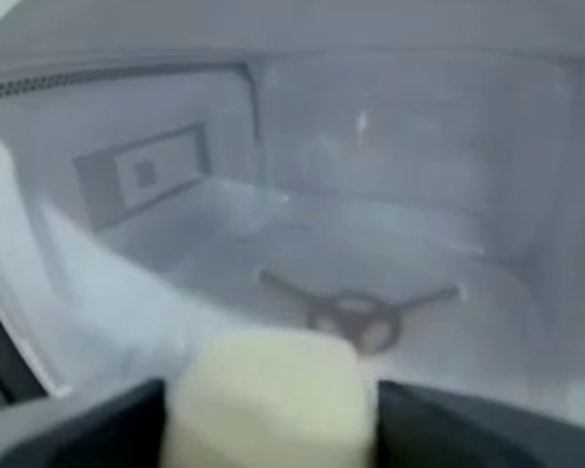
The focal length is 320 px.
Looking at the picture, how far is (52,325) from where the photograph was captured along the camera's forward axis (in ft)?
0.503

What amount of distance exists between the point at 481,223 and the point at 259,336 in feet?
0.850

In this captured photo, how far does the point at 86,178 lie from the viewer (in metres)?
0.179

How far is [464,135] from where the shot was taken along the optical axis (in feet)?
0.855

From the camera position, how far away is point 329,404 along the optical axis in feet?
0.267

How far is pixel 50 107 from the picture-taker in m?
0.136

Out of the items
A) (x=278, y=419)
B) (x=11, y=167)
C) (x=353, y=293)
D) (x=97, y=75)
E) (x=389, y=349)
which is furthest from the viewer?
(x=353, y=293)

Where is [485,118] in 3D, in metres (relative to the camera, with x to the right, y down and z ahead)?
(0.166, -0.097, 0.247)

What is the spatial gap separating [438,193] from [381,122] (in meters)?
0.085

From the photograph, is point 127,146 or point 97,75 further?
point 127,146

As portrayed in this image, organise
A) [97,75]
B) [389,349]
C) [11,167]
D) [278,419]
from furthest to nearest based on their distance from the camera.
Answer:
1. [389,349]
2. [97,75]
3. [11,167]
4. [278,419]

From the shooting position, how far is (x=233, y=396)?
8.0cm

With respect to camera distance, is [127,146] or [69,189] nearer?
[69,189]

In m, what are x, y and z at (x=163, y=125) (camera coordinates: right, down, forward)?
(-0.100, -0.086, 0.232)

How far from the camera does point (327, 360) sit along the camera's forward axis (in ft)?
0.302

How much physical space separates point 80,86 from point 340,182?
0.245 meters

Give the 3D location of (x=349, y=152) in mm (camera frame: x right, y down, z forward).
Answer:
(56, -80, 310)

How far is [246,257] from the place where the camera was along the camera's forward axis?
27.4 centimetres

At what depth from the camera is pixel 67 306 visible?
16.3cm

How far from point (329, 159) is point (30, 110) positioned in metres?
0.258

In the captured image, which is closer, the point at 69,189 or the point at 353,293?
the point at 69,189

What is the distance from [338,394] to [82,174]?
18.9 centimetres

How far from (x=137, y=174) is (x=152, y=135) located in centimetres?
3.2
